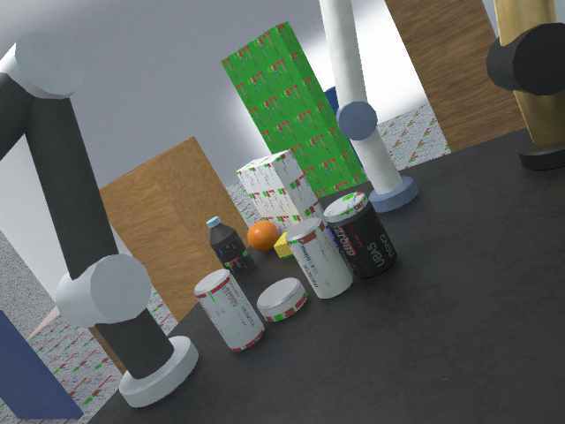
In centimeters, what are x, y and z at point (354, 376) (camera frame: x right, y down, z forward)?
(8.5, 19.5, 54.8)

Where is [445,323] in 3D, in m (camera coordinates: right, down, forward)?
(0.194, 0.133, 0.550)

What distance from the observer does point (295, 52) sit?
97.50 inches

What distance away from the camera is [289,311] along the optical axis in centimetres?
75.3

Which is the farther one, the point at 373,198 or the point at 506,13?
the point at 373,198

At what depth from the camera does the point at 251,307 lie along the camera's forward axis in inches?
29.43

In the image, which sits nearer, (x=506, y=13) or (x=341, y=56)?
(x=506, y=13)

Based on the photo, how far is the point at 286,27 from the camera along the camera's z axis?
2.473 meters

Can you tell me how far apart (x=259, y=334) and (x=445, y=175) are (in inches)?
20.57

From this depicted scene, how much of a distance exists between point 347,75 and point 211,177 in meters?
1.397

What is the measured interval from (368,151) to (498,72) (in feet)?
0.876

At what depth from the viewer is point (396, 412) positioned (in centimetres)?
46.7

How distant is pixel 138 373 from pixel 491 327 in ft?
1.769

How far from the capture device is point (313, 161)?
2.671 m

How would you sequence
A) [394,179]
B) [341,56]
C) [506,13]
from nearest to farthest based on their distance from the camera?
[506,13] < [341,56] < [394,179]

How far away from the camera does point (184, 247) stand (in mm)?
2051

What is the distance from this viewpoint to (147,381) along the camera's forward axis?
732 millimetres

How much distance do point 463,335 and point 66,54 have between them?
709 millimetres

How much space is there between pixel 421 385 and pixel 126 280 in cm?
46.3

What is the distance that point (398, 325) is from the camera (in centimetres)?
59.3

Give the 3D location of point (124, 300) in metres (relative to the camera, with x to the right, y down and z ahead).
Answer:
(-0.243, 0.137, 0.712)

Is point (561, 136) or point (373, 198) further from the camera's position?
point (373, 198)

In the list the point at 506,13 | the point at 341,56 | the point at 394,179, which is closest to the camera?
the point at 506,13
